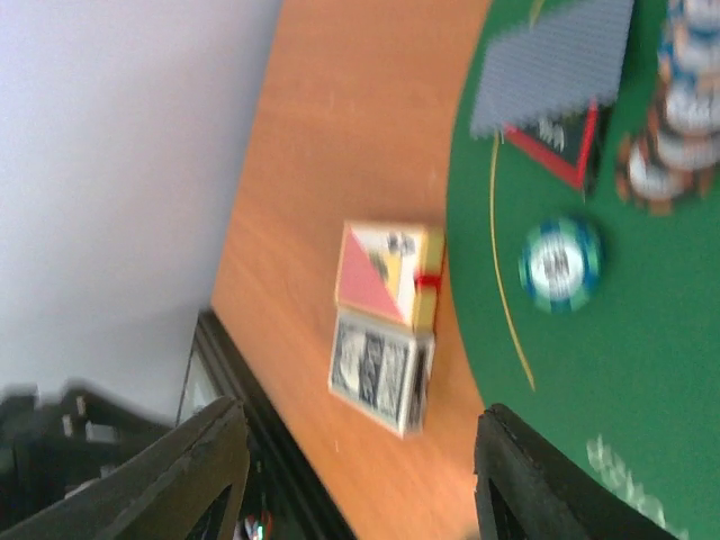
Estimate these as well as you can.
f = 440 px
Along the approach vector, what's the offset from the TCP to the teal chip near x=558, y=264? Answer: 0.122 m
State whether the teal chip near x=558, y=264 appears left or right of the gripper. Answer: right
